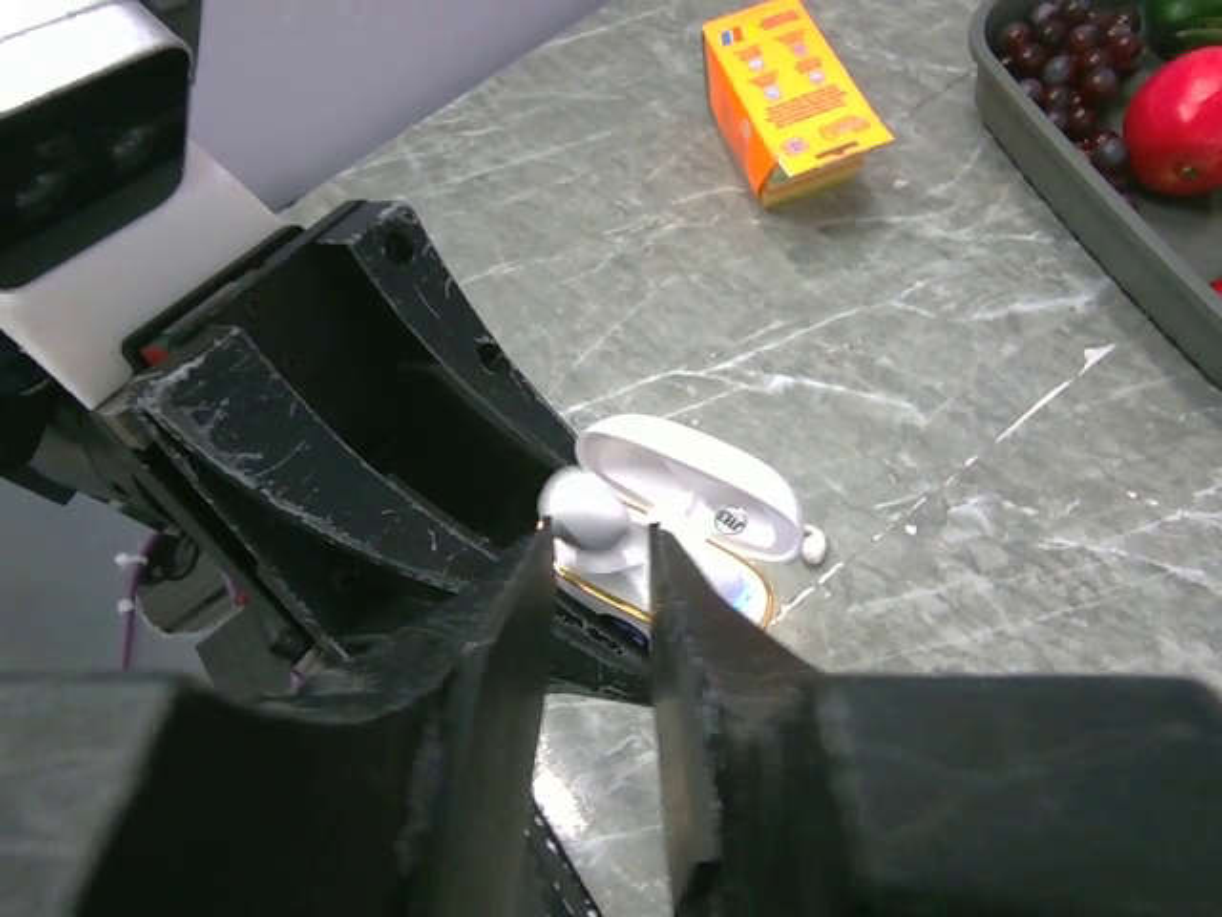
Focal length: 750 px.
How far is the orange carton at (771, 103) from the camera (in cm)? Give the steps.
Physical size ≈ 9.1 cm
Edges: (722, 131), (841, 65)
Size in pixels = √((841 − 722)² + (131 − 65)²) = 136 px
Distance from the camera = focal length × physical size / size in pixels = 750 × 9.1 / 136 = 50.2 cm
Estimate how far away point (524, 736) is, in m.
0.12
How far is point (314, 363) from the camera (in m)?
0.17
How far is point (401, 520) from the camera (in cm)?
15.5
